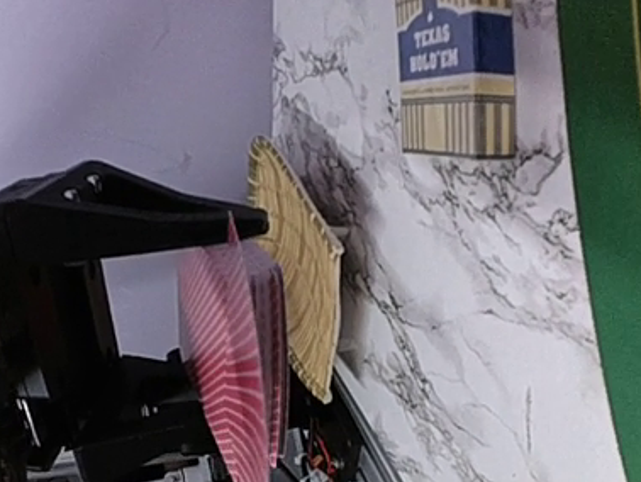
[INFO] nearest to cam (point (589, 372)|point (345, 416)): point (589, 372)
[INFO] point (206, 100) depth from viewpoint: 58.5 centimeters
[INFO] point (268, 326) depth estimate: 15.6 centimeters
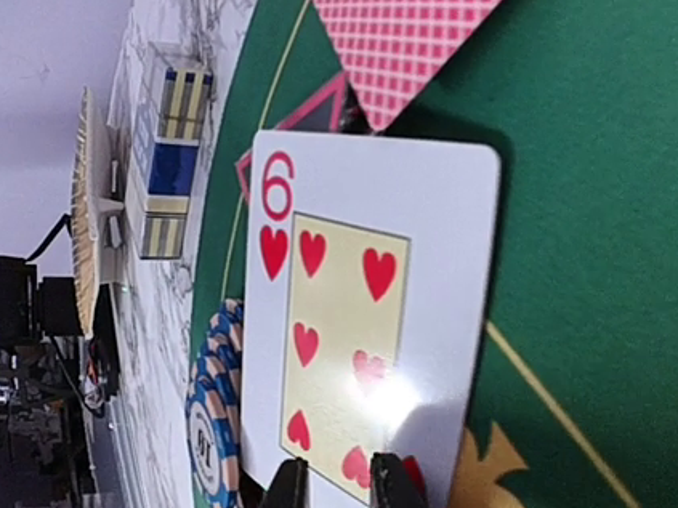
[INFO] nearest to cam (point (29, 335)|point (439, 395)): point (439, 395)
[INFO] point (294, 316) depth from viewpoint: 11.5 centimeters
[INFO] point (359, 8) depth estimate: 9.7 centimeters
